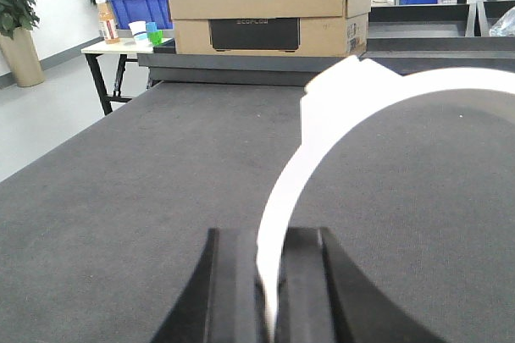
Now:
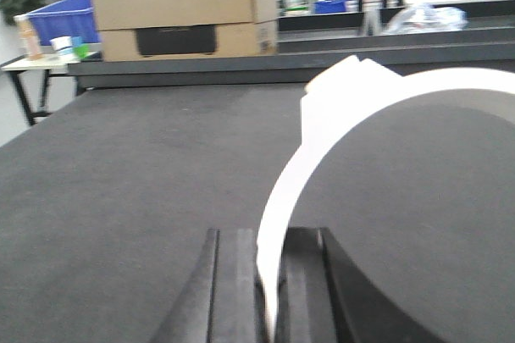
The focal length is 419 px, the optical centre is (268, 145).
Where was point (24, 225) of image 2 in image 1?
[71, 249]
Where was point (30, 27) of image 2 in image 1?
[109, 10]
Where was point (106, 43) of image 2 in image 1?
[178, 34]
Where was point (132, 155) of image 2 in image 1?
[196, 168]
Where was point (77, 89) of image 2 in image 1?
[149, 80]
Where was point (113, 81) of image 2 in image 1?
[183, 75]
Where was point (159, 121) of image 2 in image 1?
[228, 127]
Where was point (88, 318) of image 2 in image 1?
out of view
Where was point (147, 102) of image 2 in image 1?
[217, 102]
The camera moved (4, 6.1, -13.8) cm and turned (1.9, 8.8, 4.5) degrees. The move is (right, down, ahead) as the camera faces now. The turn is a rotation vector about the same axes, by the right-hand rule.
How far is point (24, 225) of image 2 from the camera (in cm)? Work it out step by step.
Same point in image 1: (71, 249)
Lens distortion: small
With the camera's turn undone = (71, 249) rotated by (-1.9, -8.8, -4.5) degrees = (-6, 293)
Shift in y = 293 - 225 = 68 px
Pixels from centre = 293 - 145 = 148 px
Depth = (focal length × move down - pixels from centre × move ahead) / shift = (419 × 6.1 - 148 × (-13.8)) / 68 = (2555.9 - (-2042.4)) / 68 = 4598.3 / 68 = 67.6 cm
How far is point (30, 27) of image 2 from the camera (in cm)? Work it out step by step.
Same point in image 1: (109, 10)
Lens distortion: small
With the camera's turn undone = (109, 10) rotated by (-1.9, -8.8, -4.5) degrees = (22, 32)
Shift in x = 22 - 30 = -8 px, too small to triangulate
Depth by eye ≈ 195.6 cm
